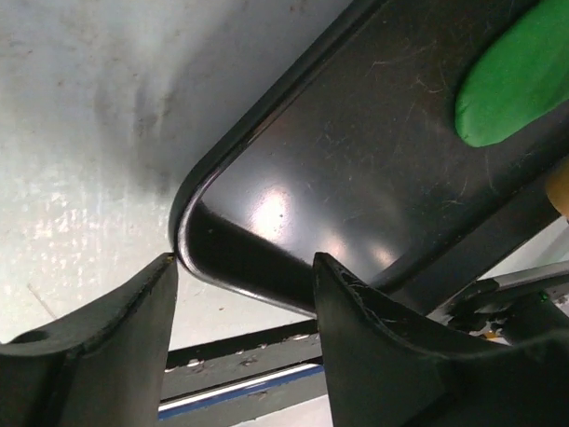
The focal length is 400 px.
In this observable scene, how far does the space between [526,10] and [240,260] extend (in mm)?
159

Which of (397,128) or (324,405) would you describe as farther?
(324,405)

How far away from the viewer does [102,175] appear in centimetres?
13.2

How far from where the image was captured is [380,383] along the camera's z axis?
7.5cm

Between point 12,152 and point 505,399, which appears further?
point 12,152

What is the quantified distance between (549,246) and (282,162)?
1.128 ft

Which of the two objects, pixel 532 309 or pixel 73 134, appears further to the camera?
pixel 532 309

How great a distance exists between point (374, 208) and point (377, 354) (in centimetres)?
14.8

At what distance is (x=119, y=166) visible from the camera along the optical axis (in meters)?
0.133

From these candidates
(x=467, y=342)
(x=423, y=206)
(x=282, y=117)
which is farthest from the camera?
(x=423, y=206)

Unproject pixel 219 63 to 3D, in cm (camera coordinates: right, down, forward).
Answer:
(-2.1, -4.7, 12.5)

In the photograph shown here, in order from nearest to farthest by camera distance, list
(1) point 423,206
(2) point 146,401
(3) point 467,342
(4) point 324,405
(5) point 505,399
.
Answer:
(5) point 505,399, (3) point 467,342, (2) point 146,401, (1) point 423,206, (4) point 324,405

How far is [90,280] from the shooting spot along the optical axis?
0.162m

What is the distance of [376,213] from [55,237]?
0.517 feet

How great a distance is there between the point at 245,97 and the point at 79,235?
0.080 metres

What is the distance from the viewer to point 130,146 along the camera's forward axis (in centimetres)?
13.0

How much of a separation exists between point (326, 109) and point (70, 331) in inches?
4.66

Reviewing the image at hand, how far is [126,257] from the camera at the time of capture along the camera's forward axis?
16.3 centimetres

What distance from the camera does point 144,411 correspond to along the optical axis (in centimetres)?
9.7

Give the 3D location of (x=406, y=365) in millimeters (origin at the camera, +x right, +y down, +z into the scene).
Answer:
(19, 23, 63)

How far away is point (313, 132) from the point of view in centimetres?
16.1

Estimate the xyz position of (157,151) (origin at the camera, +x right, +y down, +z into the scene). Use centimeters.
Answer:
(-4.4, -2.2, 13.6)

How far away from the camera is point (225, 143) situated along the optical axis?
0.144m
